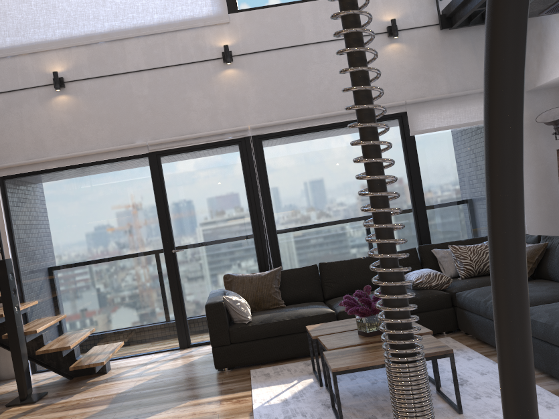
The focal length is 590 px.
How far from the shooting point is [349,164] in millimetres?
6221

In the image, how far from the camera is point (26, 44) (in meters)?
5.94

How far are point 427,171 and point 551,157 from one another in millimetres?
1271

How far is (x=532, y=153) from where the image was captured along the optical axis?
626cm

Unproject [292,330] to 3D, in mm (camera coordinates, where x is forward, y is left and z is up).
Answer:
(4829, -103, -989)

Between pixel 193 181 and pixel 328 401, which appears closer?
pixel 328 401

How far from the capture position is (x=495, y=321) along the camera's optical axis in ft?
0.66

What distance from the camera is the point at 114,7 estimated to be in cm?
600

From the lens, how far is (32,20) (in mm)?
5946

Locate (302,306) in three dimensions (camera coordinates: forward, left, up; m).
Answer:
(5.27, -0.21, -0.86)

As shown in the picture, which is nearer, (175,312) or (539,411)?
(539,411)

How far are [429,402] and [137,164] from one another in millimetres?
5945

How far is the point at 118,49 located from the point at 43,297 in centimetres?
265

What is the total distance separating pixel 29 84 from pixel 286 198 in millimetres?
2848

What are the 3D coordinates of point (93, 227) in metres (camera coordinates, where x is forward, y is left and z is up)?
(6.02, 1.91, -0.19)

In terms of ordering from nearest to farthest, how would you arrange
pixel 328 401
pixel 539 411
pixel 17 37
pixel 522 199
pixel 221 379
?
1. pixel 522 199
2. pixel 539 411
3. pixel 328 401
4. pixel 221 379
5. pixel 17 37

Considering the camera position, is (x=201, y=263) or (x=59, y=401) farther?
(x=201, y=263)

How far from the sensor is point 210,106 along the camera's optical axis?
6055 millimetres

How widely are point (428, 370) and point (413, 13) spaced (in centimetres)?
381

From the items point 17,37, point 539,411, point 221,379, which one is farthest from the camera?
point 17,37

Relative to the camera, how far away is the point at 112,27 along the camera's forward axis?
600cm

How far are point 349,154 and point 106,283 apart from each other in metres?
2.83

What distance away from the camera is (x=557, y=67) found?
5.63 metres
